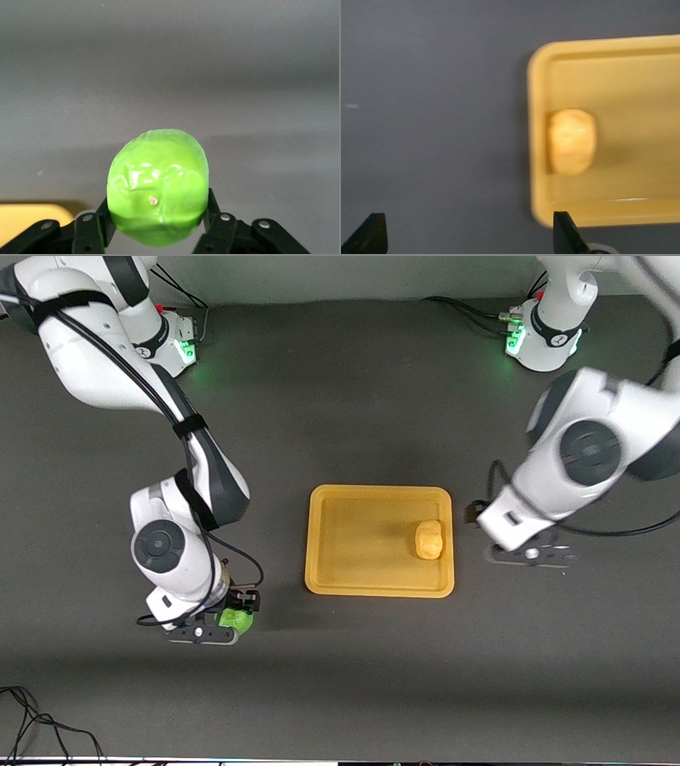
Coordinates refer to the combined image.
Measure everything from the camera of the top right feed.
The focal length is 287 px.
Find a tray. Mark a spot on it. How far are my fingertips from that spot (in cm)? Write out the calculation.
Where the fingertips would meet: at (470, 230), depth ≈ 16.4 cm
Tray: at (649, 90), depth ≈ 39.1 cm
Ahead = object depth - fingertip depth = 39.1 - 16.4 = 22.7 cm
Right of the fingertips ≈ 23.1 cm
Down from the fingertips ≈ -10.7 cm
Total distance = √(ahead² + right² + down²) = √(22.7² + 23.1² + (-10.7)²) = 34.1 cm
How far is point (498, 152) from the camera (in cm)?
42.5
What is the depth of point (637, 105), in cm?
39.6
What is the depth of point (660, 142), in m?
0.407
